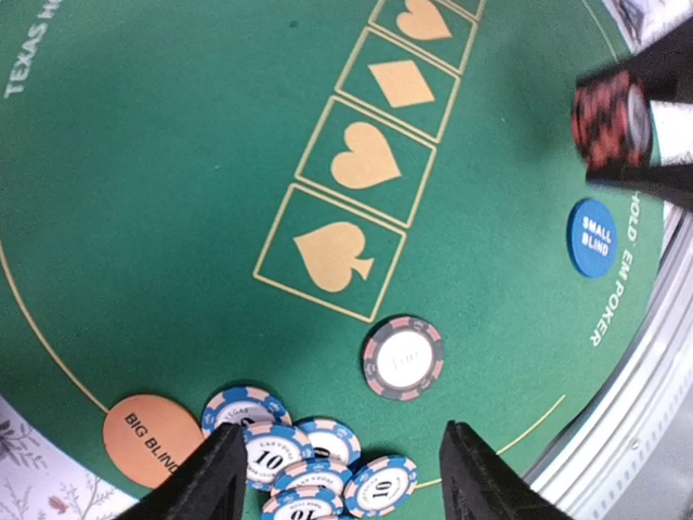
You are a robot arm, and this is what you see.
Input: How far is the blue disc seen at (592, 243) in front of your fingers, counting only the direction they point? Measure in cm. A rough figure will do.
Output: Approximately 11 cm.
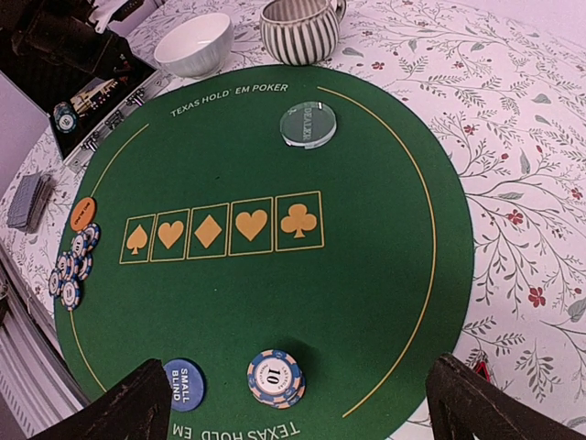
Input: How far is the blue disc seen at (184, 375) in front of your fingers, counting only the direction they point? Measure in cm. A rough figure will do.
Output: Approximately 9 cm.
